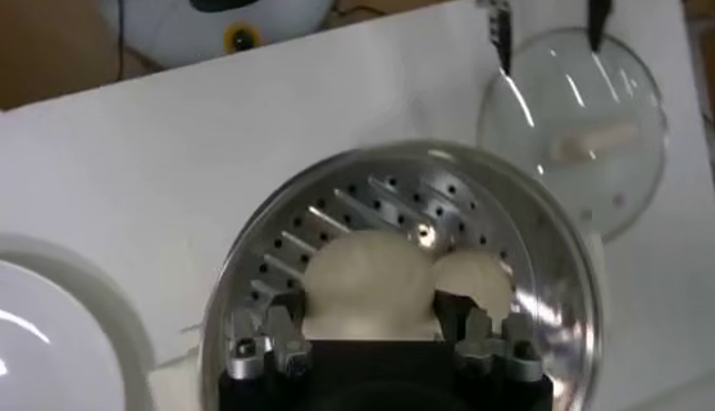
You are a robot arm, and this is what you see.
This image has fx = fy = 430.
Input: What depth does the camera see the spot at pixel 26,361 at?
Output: 42.2 centimeters.
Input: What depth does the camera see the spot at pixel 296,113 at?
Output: 48.2 centimeters.
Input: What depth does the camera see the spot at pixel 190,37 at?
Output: 90.6 centimeters.
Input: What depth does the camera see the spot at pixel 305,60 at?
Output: 48.4 centimeters.
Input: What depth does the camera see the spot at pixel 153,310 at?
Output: 45.3 centimeters.
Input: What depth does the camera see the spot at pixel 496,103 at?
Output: 53.3 centimeters.
